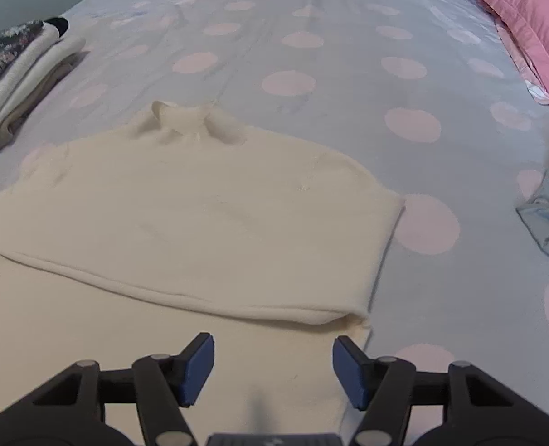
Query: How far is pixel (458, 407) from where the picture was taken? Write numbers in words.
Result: six centimetres
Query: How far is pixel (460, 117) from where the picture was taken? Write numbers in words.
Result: thirty-nine centimetres
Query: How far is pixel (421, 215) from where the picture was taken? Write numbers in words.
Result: thirty centimetres
